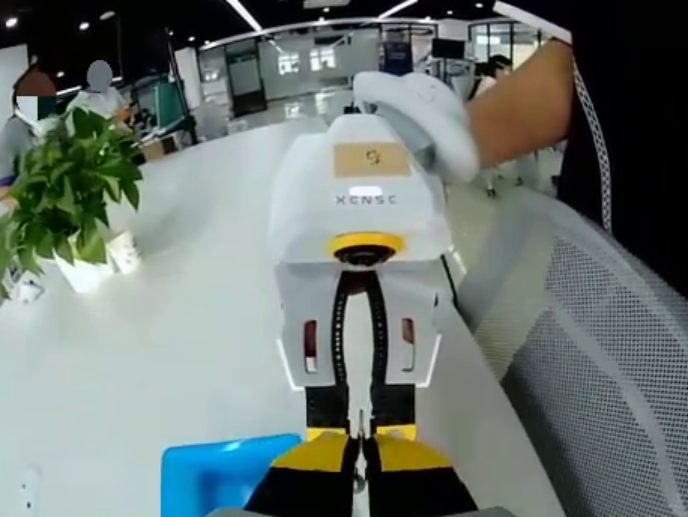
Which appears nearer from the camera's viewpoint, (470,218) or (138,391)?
(138,391)

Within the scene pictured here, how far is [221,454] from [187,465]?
41 millimetres

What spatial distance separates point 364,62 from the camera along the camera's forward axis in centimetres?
459.6

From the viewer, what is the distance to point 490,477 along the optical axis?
193mm

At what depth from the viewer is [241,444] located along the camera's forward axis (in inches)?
7.73

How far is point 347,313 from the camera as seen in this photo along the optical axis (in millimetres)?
372

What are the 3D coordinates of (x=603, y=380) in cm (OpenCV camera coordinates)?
(22.4, 9.9, 19.0)

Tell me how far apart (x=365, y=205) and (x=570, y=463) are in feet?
0.95

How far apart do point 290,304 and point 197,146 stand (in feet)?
5.27

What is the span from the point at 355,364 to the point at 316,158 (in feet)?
0.82

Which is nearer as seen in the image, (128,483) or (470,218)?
(128,483)

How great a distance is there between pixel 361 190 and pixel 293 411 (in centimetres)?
24.3

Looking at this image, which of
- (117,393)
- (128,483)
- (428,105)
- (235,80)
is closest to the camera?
(428,105)

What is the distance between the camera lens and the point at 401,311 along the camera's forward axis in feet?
0.51

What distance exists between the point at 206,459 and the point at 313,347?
156mm

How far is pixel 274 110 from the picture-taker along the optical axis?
4816mm

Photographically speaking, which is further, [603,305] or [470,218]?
[470,218]

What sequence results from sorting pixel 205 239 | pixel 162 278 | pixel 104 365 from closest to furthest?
pixel 104 365 → pixel 162 278 → pixel 205 239

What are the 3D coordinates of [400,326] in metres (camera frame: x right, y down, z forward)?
(0.028, 0.034, 0.155)

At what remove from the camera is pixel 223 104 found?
15.715 feet

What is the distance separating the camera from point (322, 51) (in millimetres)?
4489

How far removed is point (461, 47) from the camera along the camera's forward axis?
150.78 inches

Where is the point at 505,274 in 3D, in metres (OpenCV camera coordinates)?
(0.180, 0.014, 0.323)
